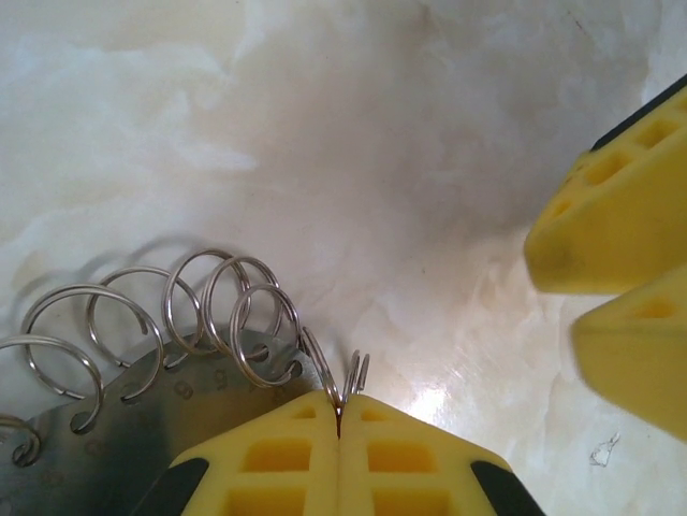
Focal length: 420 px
Camera distance of the spot at (x=263, y=31) (cm)?

11.5 cm

Need the farther of the spot at (x=137, y=433) and the spot at (x=500, y=442) from the camera.

the spot at (x=500, y=442)

Depth reading at the spot at (x=337, y=51) (cm)?

12.4 cm

i need the depth for the spot at (x=391, y=214)
Report lengths in cm.

12.1 cm

How far is the spot at (x=137, y=433) away from the spot at (x=337, y=51) (cm)?

11.2 cm

From where this photo was taken, how far away is the spot at (x=291, y=371) (cm)?

10.1 cm

